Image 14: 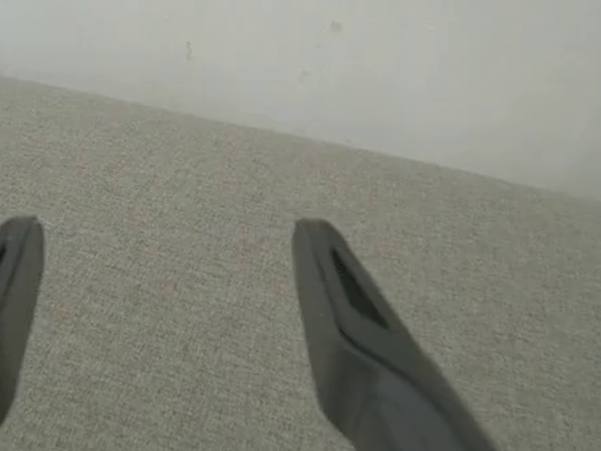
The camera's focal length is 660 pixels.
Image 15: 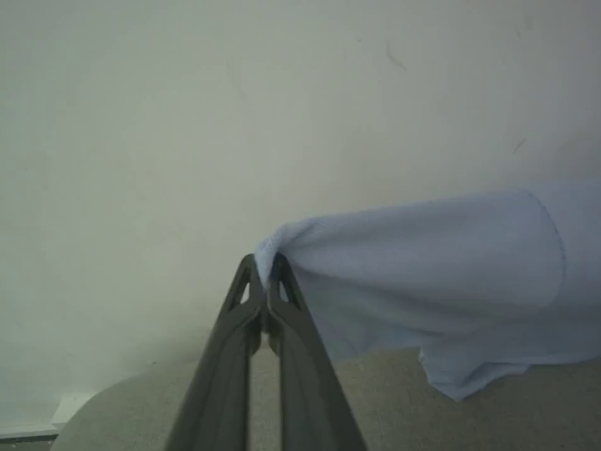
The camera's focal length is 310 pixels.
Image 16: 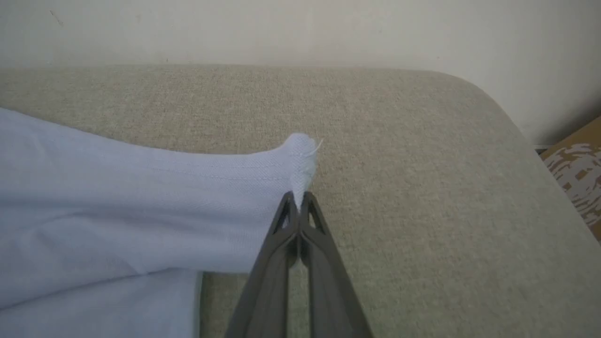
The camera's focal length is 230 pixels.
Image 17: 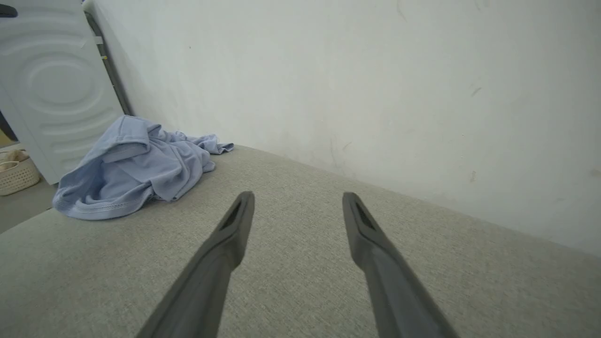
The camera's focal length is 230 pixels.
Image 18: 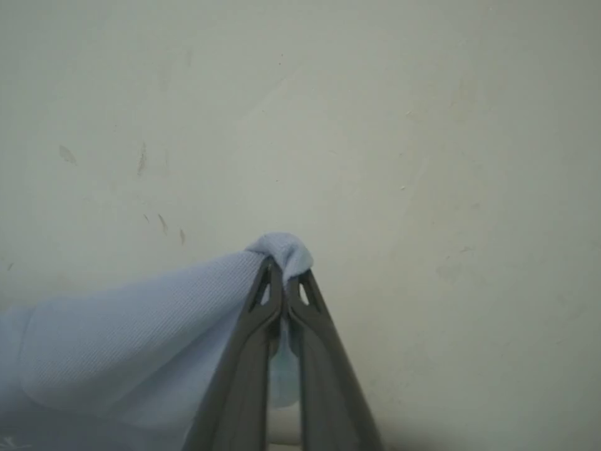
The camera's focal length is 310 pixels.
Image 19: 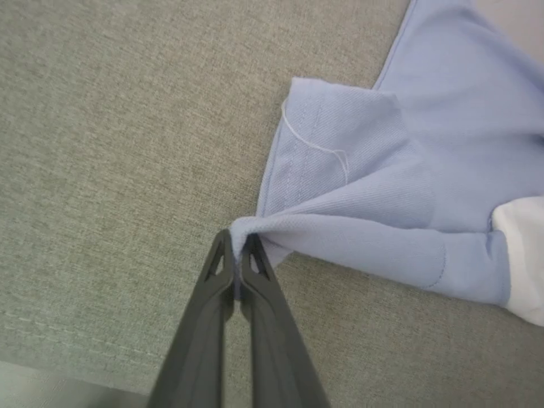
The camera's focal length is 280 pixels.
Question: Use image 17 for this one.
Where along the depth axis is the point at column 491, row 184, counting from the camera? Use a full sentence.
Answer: The camera sees the point at column 491, row 184 at a depth of 13.3 inches.

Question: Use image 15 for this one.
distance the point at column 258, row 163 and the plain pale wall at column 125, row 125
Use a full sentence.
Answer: The real-world distance between the point at column 258, row 163 and the plain pale wall at column 125, row 125 is approximately 5.0 inches.

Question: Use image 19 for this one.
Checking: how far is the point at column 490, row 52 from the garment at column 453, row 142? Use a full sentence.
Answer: distance from the point at column 490, row 52 to the garment at column 453, row 142 is roughly 4.0 inches

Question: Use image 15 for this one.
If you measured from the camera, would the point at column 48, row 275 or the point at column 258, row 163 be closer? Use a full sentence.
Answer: Of the point at column 48, row 275 and the point at column 258, row 163, nearest the camera position is the point at column 258, row 163.

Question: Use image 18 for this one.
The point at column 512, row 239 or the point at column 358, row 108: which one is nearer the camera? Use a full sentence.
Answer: Out of the point at column 512, row 239 and the point at column 358, row 108, closest to the camera is the point at column 358, row 108.

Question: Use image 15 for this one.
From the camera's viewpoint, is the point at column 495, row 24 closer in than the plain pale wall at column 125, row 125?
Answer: yes

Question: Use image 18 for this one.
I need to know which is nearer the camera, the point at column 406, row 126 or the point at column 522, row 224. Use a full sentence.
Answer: Of the point at column 522, row 224 and the point at column 406, row 126, the one nearer the lens is the point at column 406, row 126.

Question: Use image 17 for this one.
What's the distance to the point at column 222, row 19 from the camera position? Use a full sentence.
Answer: The z-distance from the camera to the point at column 222, row 19 is 22.5 inches.

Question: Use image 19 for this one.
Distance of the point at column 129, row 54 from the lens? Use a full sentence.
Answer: Looking through the camera, the point at column 129, row 54 is about 5.0 inches away.

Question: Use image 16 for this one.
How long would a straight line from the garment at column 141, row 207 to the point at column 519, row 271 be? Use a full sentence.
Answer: In the real scene, the garment at column 141, row 207 and the point at column 519, row 271 are separated by 10.4 inches, point to point.

